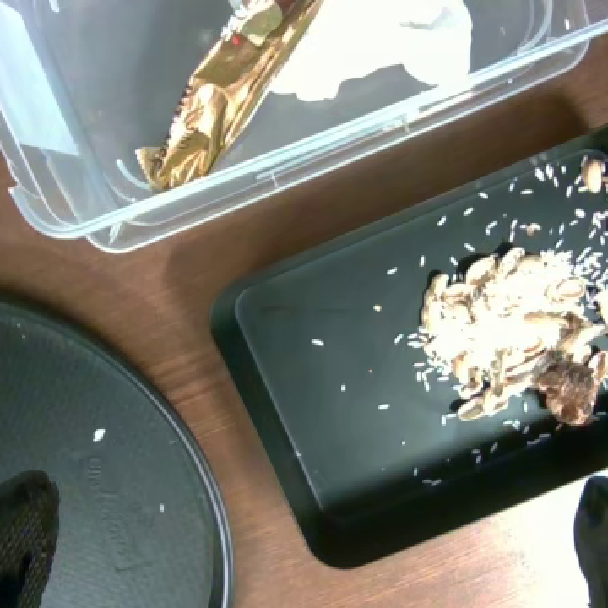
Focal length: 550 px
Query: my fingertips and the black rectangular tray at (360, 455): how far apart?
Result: About 27.0cm.
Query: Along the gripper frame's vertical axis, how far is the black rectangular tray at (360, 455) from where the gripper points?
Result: Down: 16.7cm.
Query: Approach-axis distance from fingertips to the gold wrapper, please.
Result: About 23.4cm.
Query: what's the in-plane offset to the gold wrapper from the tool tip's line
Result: Left: 3.9cm / up: 6.5cm.
